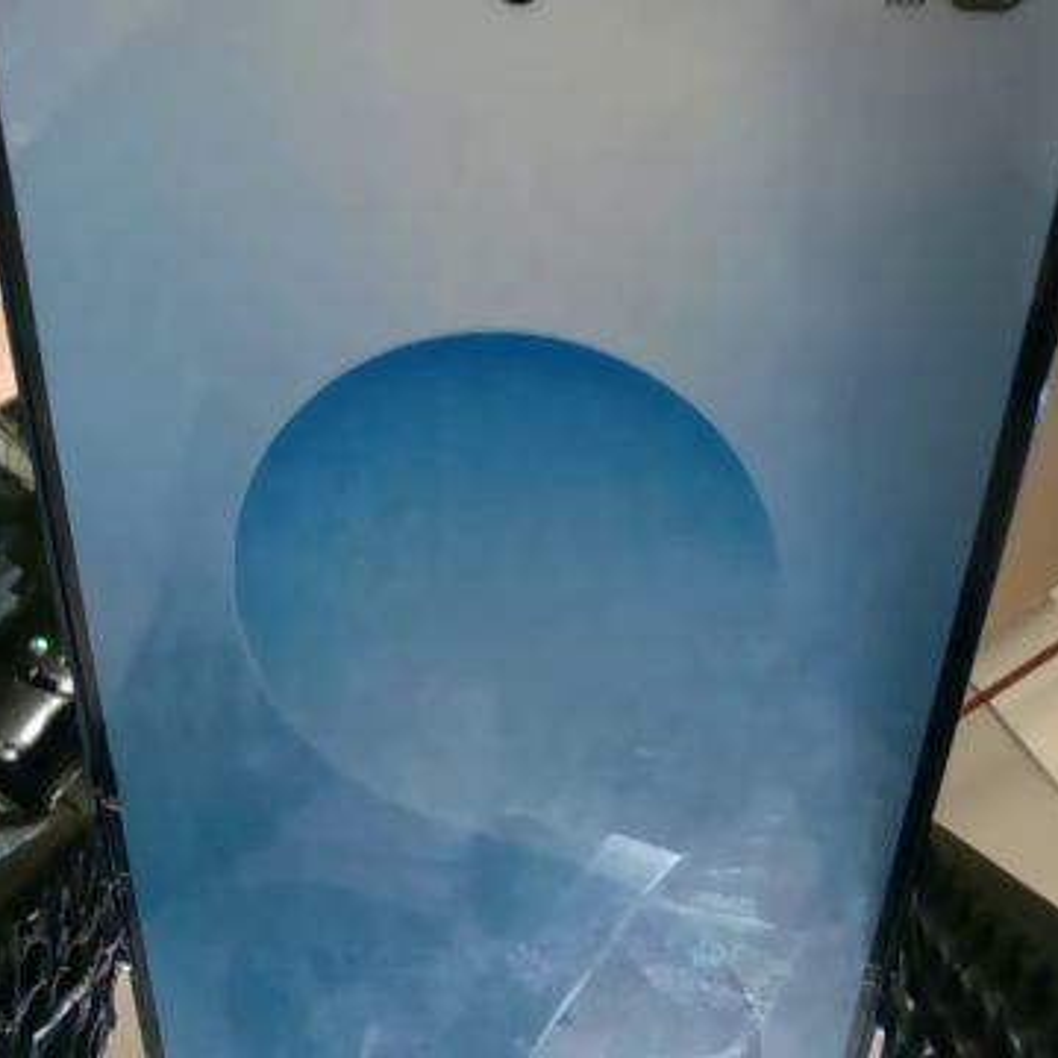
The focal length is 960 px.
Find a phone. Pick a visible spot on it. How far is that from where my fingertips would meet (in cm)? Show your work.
Where the fingertips would meet: at (502, 868), depth ~ 9.5 cm
Phone: at (536, 298), depth ~ 7.0 cm
Forward = object depth - fingertip depth = 7.0 - 9.5 = -2.5 cm
Right of the fingertips ~ 0.3 cm
Down from the fingertips ~ -5.1 cm
Total distance = sqrt(forward**2 + right**2 + down**2) = sqrt((-2.5)**2 + 0.3**2 + (-5.1)**2) = 5.7 cm
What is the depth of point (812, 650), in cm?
7.9
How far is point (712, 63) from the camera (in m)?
0.064
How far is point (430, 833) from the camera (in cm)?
8.7
